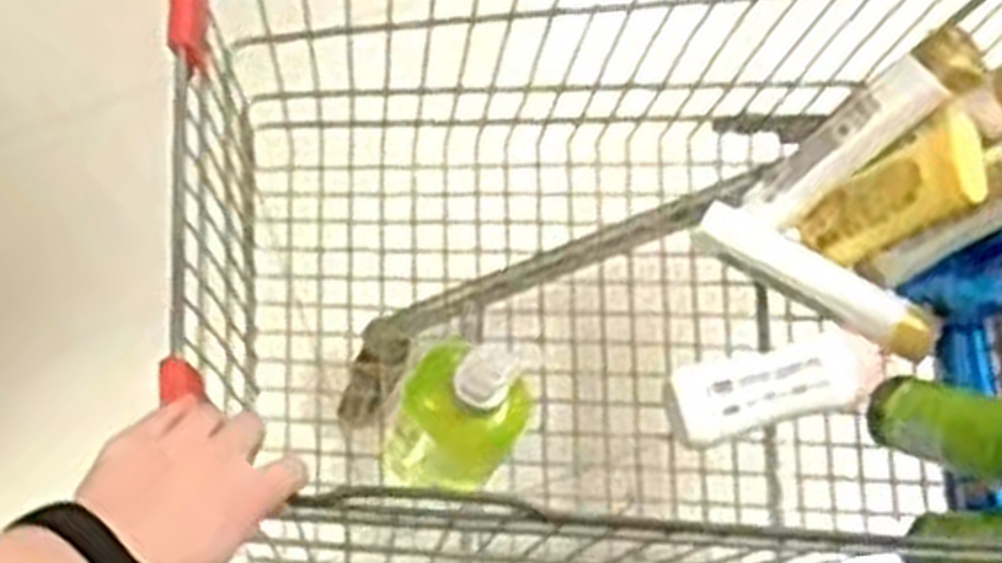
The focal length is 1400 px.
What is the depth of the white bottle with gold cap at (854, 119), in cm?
104.4
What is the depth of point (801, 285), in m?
1.07
